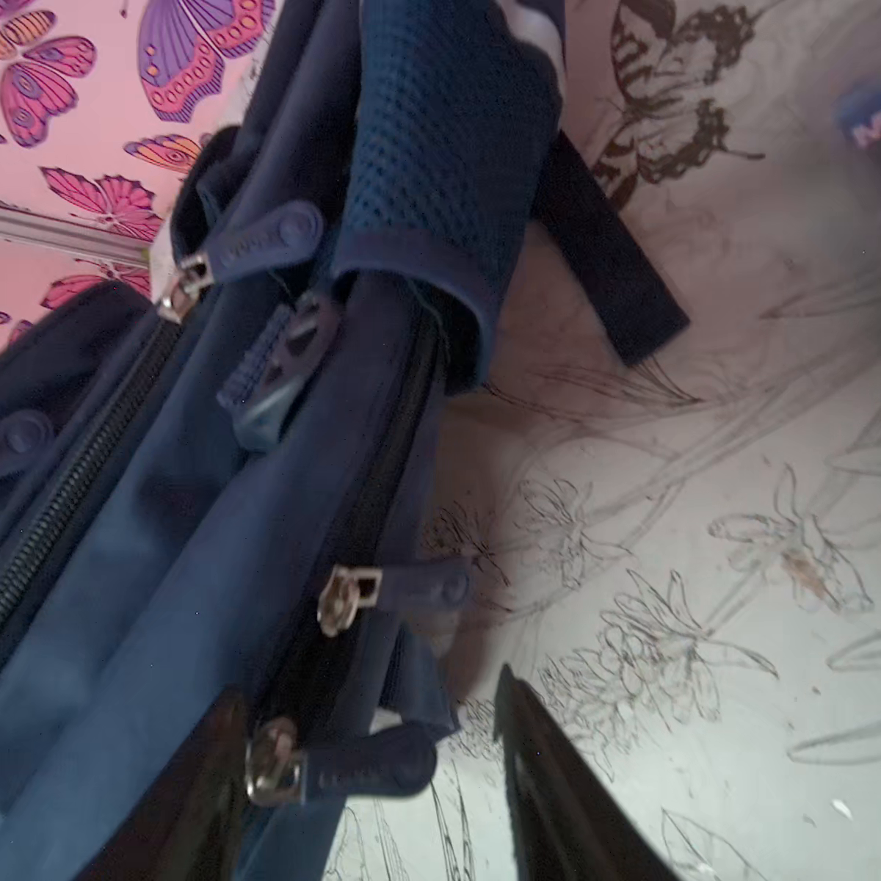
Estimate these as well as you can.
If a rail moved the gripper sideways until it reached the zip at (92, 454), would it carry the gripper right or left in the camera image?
left
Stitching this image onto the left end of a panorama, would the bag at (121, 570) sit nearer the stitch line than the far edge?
no
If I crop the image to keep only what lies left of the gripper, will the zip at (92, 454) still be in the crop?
yes
